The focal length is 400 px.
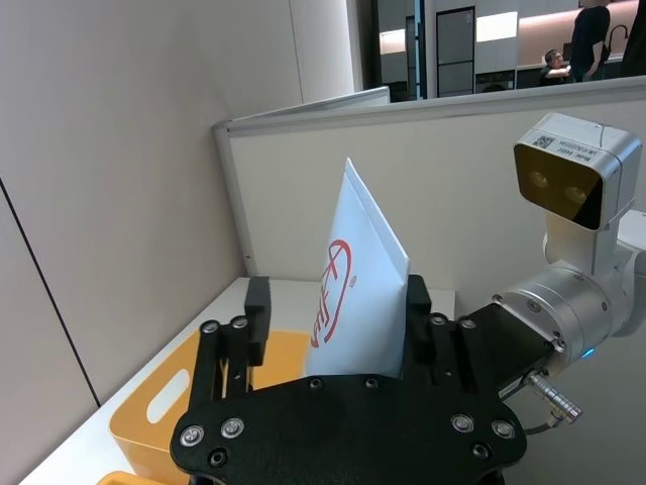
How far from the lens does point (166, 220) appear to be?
2.214 ft

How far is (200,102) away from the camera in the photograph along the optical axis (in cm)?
73.7

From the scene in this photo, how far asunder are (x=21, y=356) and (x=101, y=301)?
11.6cm

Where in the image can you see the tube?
(363, 274)

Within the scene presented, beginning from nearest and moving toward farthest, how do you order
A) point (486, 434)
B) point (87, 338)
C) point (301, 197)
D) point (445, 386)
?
point (486, 434)
point (445, 386)
point (87, 338)
point (301, 197)

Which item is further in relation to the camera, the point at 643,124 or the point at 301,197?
the point at 301,197

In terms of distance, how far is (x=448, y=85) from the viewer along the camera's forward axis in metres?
3.706

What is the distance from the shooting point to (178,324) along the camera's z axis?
727 mm

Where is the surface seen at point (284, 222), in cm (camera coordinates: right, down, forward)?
(-8.1, -4.5, 85.6)

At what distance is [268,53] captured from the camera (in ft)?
3.141

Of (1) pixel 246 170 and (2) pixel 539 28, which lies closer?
(1) pixel 246 170

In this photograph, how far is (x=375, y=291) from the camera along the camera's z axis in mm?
155

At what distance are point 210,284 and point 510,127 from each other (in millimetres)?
627

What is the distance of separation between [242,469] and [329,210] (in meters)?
0.713

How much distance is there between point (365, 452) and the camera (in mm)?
108

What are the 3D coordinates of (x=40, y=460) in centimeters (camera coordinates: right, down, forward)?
(-34.1, 26.2, 47.7)

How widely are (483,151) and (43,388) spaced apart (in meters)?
0.716

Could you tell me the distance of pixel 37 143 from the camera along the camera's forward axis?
0.457 meters
